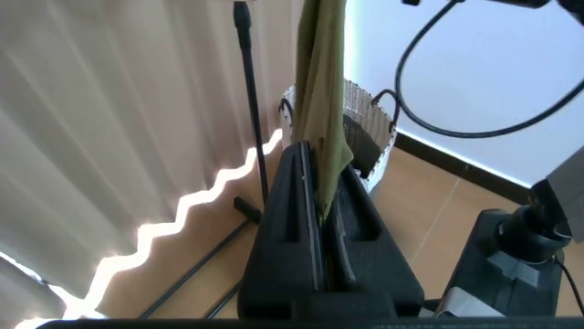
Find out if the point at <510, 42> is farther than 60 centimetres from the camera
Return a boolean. True
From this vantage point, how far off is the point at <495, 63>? Approx. 101.3 centimetres.
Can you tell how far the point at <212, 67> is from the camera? Approx. 97.2 centimetres.
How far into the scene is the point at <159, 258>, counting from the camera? Approx. 110.6 centimetres.
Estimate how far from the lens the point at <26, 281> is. Approx. 81.6 centimetres.
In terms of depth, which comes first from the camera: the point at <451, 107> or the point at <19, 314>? The point at <19, 314>.
